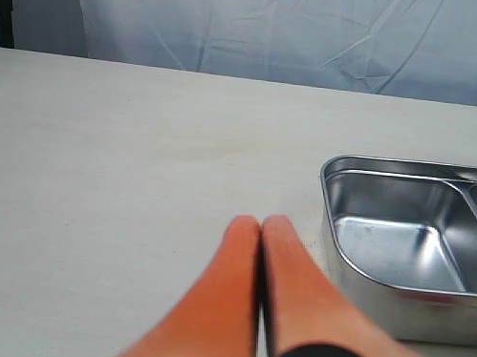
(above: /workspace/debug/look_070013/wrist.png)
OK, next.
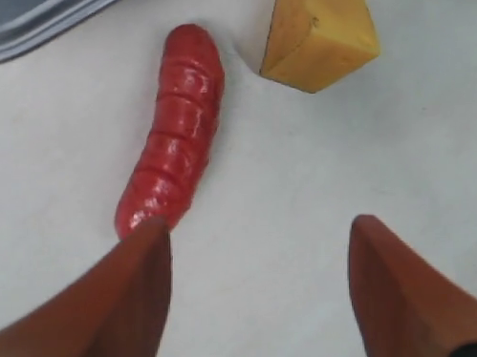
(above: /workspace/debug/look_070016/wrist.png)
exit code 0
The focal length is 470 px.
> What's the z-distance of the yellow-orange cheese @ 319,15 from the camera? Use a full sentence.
From the viewpoint of this photo, the yellow-orange cheese @ 319,15 is 19 cm away.
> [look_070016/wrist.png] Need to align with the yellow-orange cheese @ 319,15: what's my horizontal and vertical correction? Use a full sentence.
The end effector points straight at the yellow-orange cheese @ 319,15 after shifting 2 cm to the right and 5 cm up.
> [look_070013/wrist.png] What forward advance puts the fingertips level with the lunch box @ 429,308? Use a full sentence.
Along where the gripper points, the separation between its tips and the lunch box @ 429,308 is 14 cm.
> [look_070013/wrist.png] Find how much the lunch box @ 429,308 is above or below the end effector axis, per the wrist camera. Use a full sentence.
In the eye-in-hand camera, the up/down gap between the gripper's aim and the lunch box @ 429,308 is 14 cm down.
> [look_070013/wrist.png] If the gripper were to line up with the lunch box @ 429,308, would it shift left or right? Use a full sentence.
In the photo, the lunch box @ 429,308 is found to the right of the gripper.
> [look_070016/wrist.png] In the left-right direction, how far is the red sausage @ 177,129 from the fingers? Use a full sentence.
The side-to-side move that centers the gripper on the red sausage @ 177,129 is 3 cm to the left.
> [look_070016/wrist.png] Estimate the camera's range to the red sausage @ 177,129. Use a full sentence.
In camera coordinates, the red sausage @ 177,129 has a depth of 18 cm.
